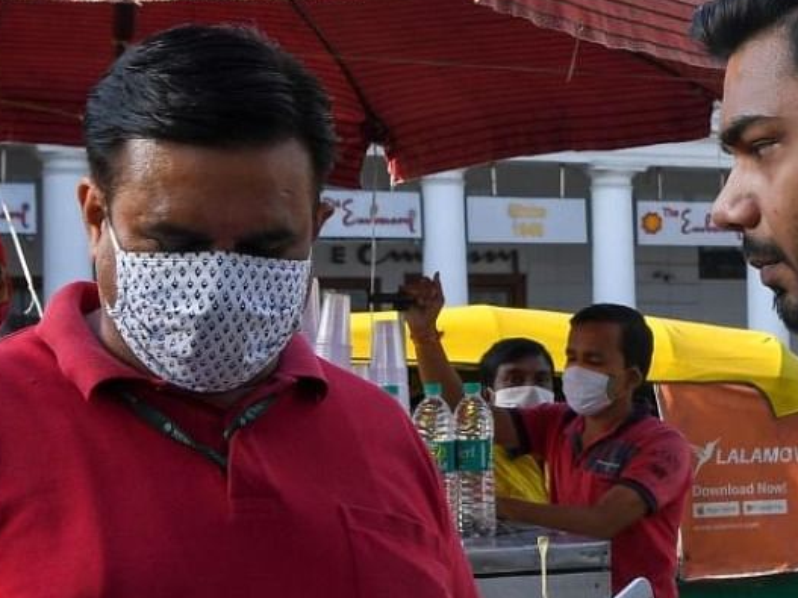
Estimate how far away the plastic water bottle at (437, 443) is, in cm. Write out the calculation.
Edge pixels: (413, 410), (453, 515)
Physical span ≈ 28.1 cm
Span in pixels = sqrt((453 - 413)^2 + (515 - 410)^2) = 112 px
Focal length ≈ 1780 px
Distance = focal length * physical span / span in pixels = 1780 * 28.1 / 112 = 446.6 cm
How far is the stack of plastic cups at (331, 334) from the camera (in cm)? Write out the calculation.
Edge pixels: (333, 291), (335, 365)
Physical span ≈ 17.8 cm
Span in pixels = sqrt((335 - 333)^2 + (365 - 291)^2) = 74 px
Distance = focal length * physical span / span in pixels = 1780 * 17.8 / 74 = 428.2 cm
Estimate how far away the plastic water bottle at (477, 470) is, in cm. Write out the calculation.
Edge pixels: (475, 384), (474, 537)
Physical span ≈ 36.8 cm
Span in pixels = sqrt((475 - 474)^2 + (537 - 384)^2) = 153 px
Distance = focal length * physical span / span in pixels = 1780 * 36.8 / 153 = 428.1 cm
